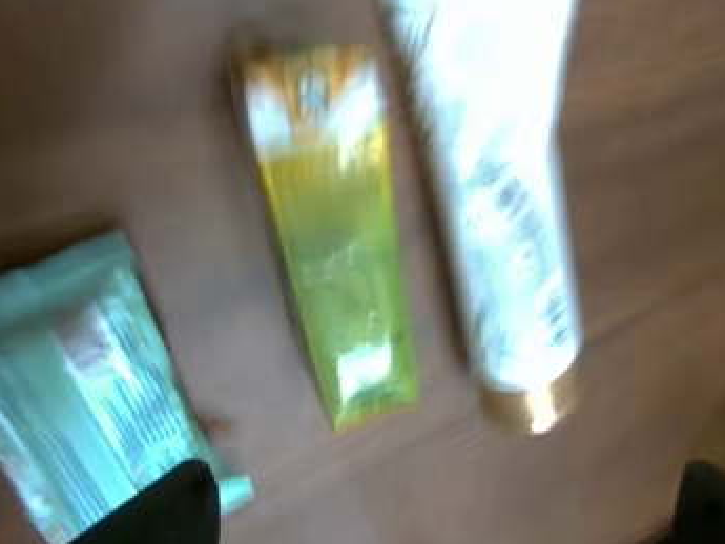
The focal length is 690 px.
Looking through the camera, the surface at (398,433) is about 13.6 inches away.
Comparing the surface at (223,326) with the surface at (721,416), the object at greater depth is the surface at (721,416).
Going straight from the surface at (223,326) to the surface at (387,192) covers 4.2 inches.
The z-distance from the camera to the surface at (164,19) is 9.2 inches.
